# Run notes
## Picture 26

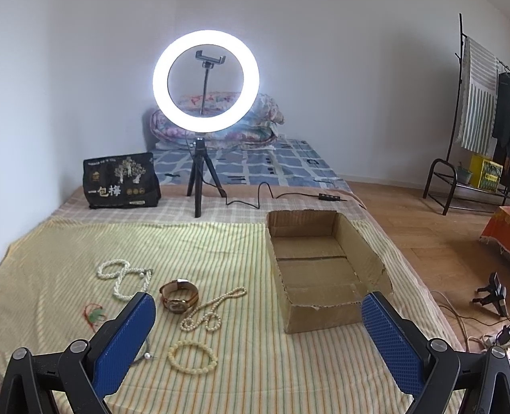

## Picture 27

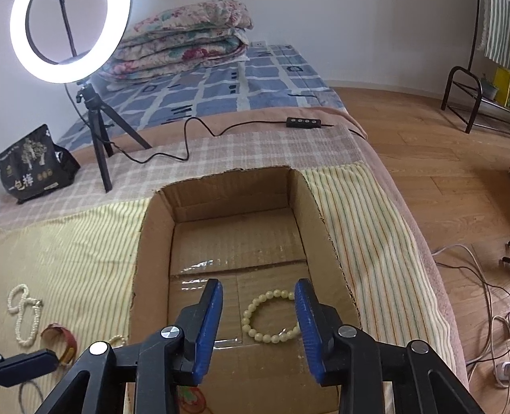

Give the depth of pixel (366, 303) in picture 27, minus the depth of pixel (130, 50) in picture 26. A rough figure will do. -2 ft
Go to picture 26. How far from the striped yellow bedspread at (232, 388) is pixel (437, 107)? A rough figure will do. 8 ft
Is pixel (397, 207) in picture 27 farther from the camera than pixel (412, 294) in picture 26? no
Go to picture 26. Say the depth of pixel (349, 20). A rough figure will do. 4 ft
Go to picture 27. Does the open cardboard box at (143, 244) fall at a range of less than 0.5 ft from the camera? no
